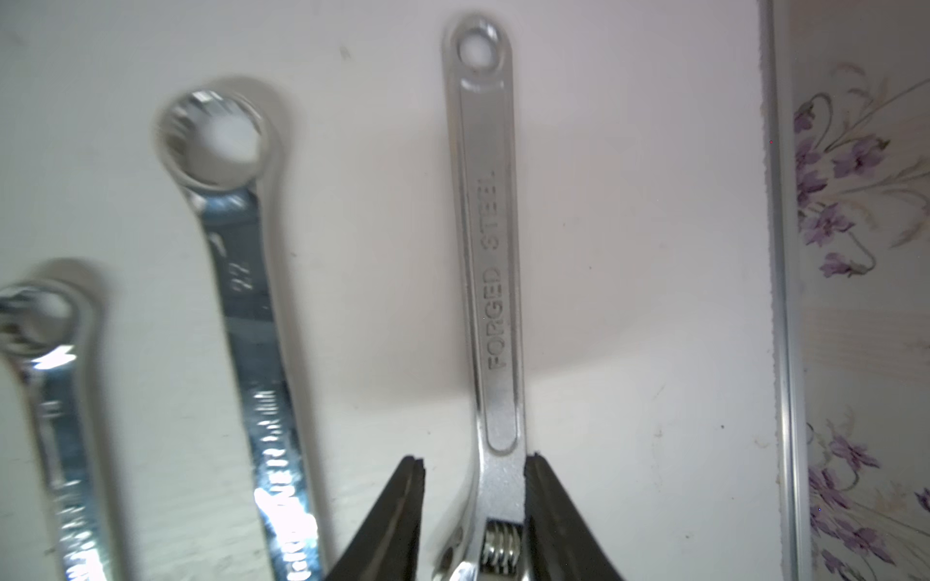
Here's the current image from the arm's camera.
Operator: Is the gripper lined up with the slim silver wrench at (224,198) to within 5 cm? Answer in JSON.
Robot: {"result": false}
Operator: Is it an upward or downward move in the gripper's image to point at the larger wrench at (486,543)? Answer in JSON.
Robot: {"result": "down"}
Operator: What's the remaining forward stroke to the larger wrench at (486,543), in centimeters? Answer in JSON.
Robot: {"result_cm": 1.4}
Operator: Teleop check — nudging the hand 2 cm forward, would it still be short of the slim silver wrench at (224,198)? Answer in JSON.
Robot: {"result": true}
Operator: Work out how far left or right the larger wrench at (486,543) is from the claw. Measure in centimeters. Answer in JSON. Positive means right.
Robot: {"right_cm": 0.8}
